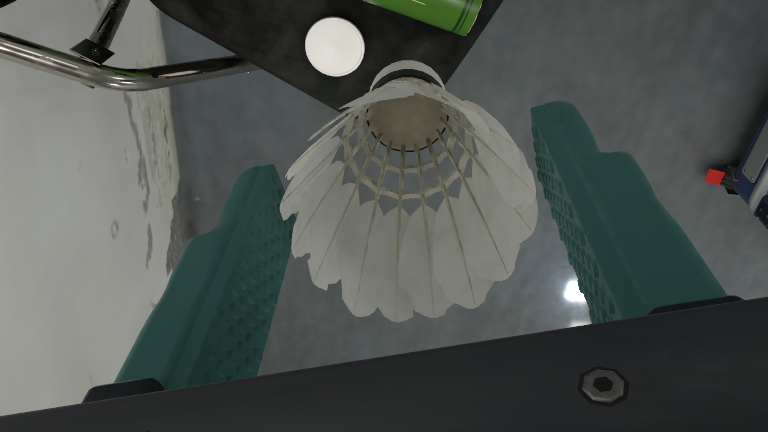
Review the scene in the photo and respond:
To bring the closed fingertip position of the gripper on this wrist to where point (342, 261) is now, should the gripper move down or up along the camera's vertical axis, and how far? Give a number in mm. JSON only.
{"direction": "down", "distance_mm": 24}

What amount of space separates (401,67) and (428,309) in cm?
7.8

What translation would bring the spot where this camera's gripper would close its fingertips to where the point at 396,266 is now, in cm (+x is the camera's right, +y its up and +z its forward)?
(-0.2, -2.6, 0.9)

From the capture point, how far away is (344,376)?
6.7cm

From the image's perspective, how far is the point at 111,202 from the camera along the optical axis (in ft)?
3.302

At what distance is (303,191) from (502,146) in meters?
0.050

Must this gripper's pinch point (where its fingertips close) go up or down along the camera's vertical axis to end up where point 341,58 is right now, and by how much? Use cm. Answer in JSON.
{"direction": "up", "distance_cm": 17.6}

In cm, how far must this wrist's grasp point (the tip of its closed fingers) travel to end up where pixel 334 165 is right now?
2.1

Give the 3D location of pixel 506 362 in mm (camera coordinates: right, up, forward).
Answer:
(13, -16, 63)

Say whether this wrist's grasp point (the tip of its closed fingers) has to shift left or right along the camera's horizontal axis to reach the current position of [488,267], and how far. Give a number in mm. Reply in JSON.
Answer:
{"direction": "right", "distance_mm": 21}

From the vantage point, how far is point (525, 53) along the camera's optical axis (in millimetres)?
1163

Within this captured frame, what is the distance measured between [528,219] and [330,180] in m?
0.054

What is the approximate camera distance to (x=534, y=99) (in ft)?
3.988

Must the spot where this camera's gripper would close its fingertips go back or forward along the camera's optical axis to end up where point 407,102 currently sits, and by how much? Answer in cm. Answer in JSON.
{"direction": "forward", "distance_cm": 3.0}

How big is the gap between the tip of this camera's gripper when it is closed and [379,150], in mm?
1149

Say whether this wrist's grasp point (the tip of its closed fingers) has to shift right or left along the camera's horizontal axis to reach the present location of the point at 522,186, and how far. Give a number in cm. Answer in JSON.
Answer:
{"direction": "right", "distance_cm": 2.6}

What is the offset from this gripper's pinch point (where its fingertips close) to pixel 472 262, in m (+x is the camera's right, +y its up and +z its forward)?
(0.017, -0.024, 0.001)

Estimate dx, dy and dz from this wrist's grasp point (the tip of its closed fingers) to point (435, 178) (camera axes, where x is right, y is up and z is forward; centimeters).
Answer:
(11.1, 7.3, 117.6)

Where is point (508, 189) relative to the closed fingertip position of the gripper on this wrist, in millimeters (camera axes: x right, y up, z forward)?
(25, -6, -10)

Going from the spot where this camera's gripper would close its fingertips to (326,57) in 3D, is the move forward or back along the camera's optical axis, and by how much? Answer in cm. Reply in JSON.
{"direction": "forward", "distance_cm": 54.5}
